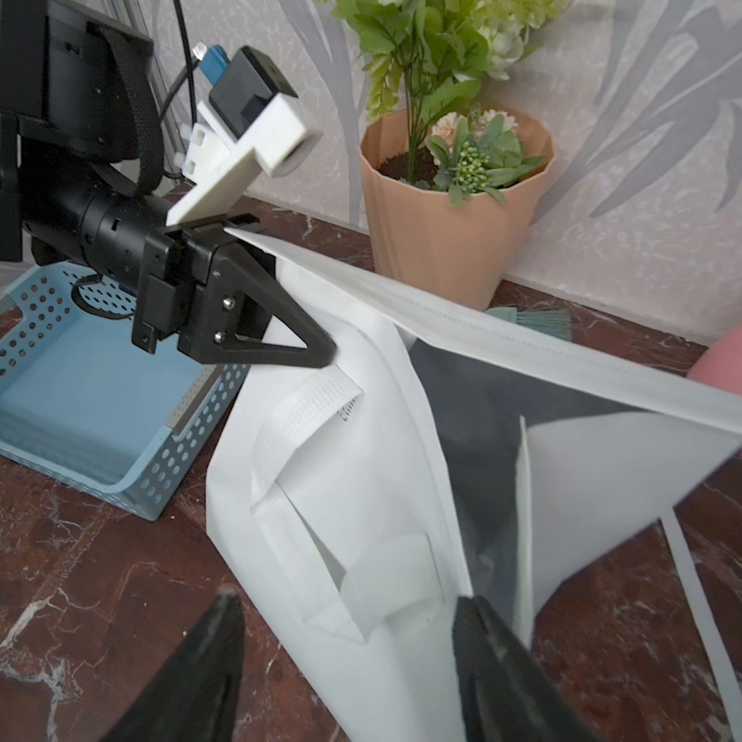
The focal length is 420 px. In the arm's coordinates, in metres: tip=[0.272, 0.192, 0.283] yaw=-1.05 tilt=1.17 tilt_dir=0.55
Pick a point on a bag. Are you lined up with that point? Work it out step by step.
Bag: pixel (350, 475)
Spot straight below the gripper: (370, 692)
Gap right in the picture: about -0.007 m
Gap up in the picture: about 0.090 m
Picture right, in the arm's axes = (cos(yaw), sin(yaw)) = (cos(-1.05), sin(-1.05)) = (0.498, -0.867)
Picture up, in the arm's axes = (-sin(yaw), cos(yaw)) = (0.867, 0.498)
Move = gap right * picture right + gap up * picture up = -0.007 * (0.498, -0.867) + 0.090 * (0.867, 0.498) = (0.075, 0.051) m
Target = tip + move = (0.272, 0.192) + (0.075, 0.051) = (0.347, 0.243) m
Length of the move = sqrt(0.075^2 + 0.051^2) = 0.091 m
Lined up (within 0.02 m)? 0.091 >= 0.02, so no
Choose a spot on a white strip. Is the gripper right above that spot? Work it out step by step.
White strip: pixel (684, 565)
Spot straight below the gripper: (370, 692)
Gap right in the picture: about 0.266 m
Gap up in the picture: about 0.093 m
Picture right, in the arm's axes = (cos(yaw), sin(yaw)) = (cos(-1.05), sin(-1.05)) = (0.498, -0.867)
Picture up, in the arm's axes = (-sin(yaw), cos(yaw)) = (0.867, 0.498)
Move = gap right * picture right + gap up * picture up = 0.266 * (0.498, -0.867) + 0.093 * (0.867, 0.498) = (0.213, -0.184) m
Target = tip + move = (0.272, 0.192) + (0.213, -0.184) = (0.485, 0.008) m
Length of the move = sqrt(0.213^2 + (-0.184)^2) = 0.281 m
Lined up (within 0.02 m)? 0.281 >= 0.02, so no
